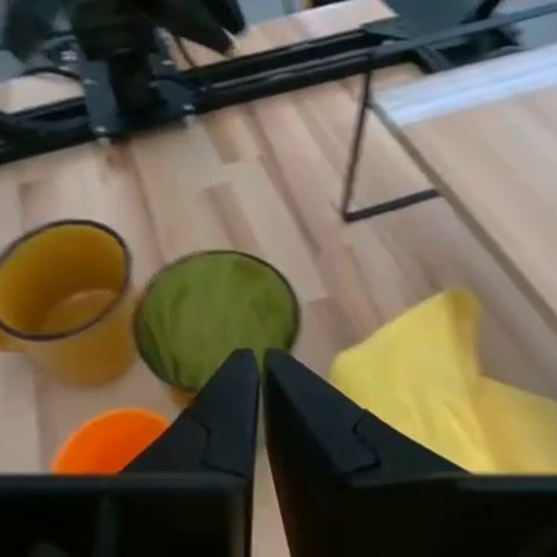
<question>If the robot was trying to centre the amber mug located at (54,307), did its aim overshoot to the left?</question>
<answer>no</answer>
<question>To move the yellow cloth located at (409,373) farther from the frame's centre, would a left or right pan of the camera help?</question>
<answer>left</answer>
<question>Turned upside down, would this picture show the amber mug located at (54,307) on the gripper's right?</question>
<answer>yes</answer>
<question>If the yellow cloth located at (409,373) were shoved to the left across the picture, would it head toward the edge or the middle?</question>
<answer>the middle</answer>
